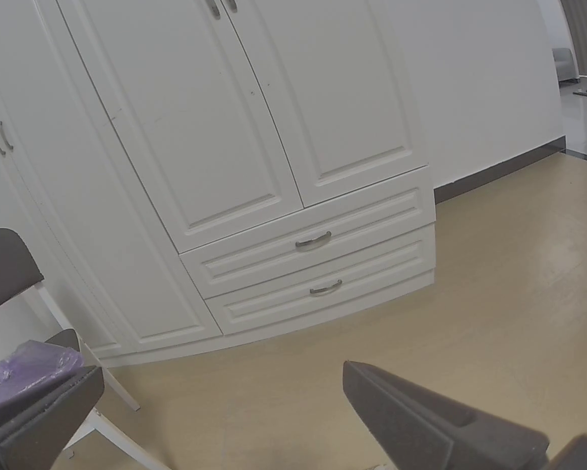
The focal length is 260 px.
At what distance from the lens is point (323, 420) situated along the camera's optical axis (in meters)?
0.625

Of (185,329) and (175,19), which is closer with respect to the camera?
(175,19)

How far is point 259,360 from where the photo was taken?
0.863m

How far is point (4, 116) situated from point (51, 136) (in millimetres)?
215

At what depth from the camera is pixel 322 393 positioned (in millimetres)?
701

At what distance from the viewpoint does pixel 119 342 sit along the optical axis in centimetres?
85.8

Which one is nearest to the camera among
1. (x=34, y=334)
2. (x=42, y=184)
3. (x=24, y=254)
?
(x=24, y=254)

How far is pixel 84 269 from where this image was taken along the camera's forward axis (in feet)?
2.311

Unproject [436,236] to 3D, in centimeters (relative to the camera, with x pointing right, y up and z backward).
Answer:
(67.0, -0.4, -120.4)

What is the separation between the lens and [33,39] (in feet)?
1.273

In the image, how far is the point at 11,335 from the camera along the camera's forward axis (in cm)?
69.5

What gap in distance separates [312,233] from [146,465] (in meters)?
0.742

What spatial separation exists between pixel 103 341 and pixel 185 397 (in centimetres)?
44.7

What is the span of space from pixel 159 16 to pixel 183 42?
0.100 m

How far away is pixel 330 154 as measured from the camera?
0.701 meters

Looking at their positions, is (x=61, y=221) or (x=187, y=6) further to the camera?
(x=61, y=221)

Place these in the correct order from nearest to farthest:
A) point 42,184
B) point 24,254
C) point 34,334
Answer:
point 24,254 → point 42,184 → point 34,334

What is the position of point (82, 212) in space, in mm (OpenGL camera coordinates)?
(-638, 74, -629)

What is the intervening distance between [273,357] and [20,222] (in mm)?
1032

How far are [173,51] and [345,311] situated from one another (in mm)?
965

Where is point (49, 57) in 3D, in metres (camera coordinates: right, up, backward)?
(-0.635, 0.519, -0.428)

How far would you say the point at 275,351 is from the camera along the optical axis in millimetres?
886

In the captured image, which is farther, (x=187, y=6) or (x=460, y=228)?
(x=460, y=228)
